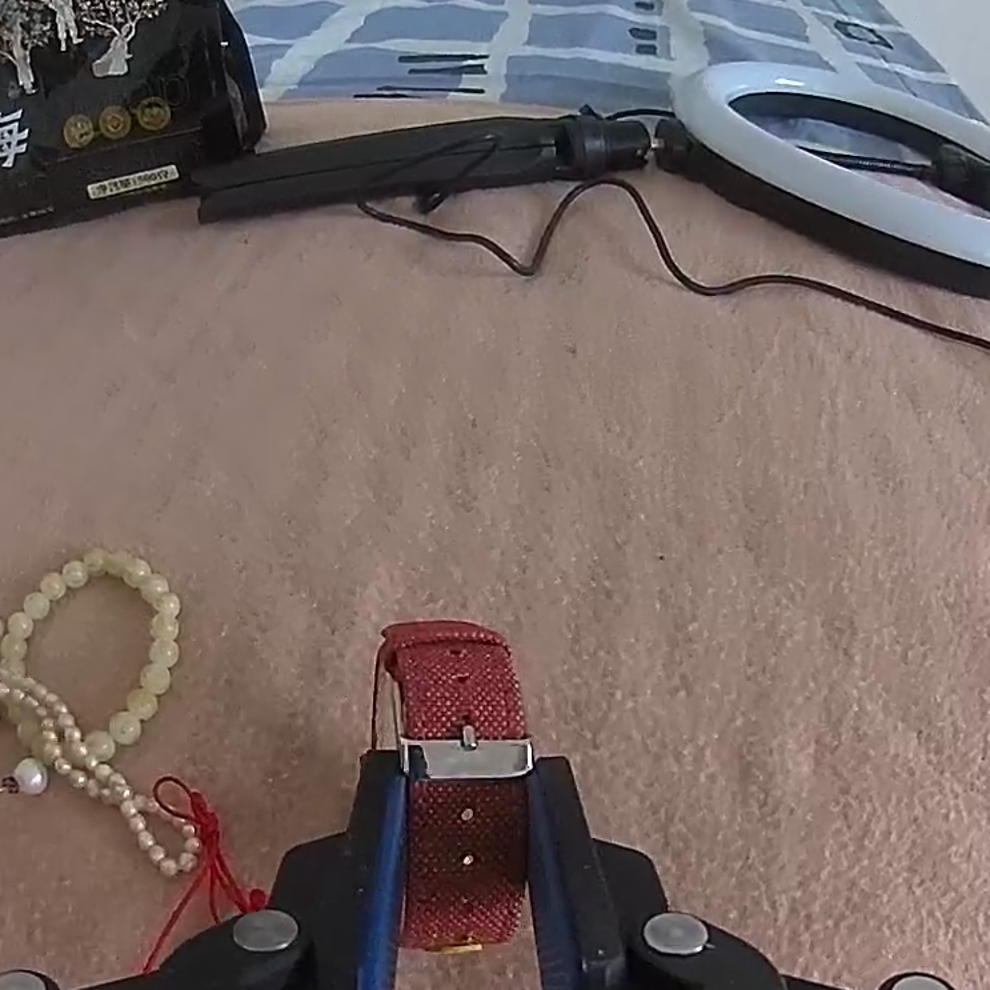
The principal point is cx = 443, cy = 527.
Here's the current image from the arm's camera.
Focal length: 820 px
Using a camera-centered coordinate system with x right, y forward, z up, where is the wristwatch, in inches? (0.0, 4.8, -0.9)
